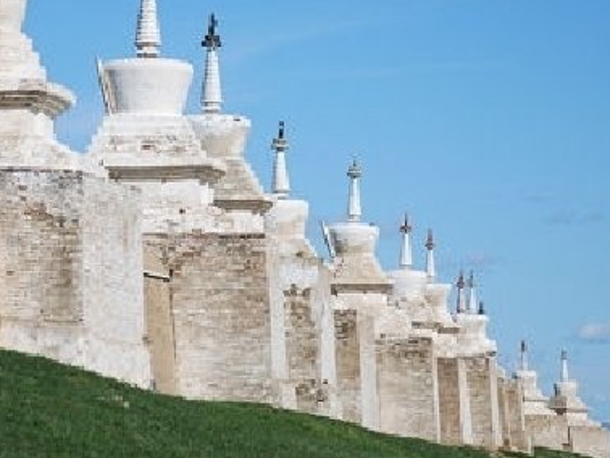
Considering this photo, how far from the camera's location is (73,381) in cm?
2863

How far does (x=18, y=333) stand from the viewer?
107ft

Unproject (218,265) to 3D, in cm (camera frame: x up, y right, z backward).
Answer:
(-55, -131, -4022)

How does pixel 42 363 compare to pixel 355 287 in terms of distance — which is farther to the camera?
pixel 355 287

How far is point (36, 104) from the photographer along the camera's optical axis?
109 ft

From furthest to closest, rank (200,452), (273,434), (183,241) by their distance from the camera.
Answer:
1. (183,241)
2. (273,434)
3. (200,452)

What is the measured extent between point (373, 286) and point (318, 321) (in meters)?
11.5

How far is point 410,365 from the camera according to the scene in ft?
192

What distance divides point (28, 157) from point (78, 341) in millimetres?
2435

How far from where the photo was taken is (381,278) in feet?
190

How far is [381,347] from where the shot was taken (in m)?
58.4

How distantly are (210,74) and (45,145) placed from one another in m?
13.6

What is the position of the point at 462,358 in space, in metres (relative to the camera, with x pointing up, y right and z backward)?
(-3.26, 3.95, -66.83)

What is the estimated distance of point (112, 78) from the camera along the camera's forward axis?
40834 millimetres

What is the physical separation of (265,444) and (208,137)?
604 inches

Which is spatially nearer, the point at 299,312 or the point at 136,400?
the point at 136,400

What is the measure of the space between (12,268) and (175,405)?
3.03 meters

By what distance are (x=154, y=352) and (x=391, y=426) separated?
1996cm

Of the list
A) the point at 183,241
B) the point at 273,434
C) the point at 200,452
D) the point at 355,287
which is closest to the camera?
the point at 200,452

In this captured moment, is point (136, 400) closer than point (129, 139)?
Yes

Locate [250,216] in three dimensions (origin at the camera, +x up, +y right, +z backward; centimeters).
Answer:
(19, -86, -4203)

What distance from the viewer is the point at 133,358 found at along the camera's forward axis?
34689mm

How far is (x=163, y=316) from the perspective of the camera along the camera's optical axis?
3925cm
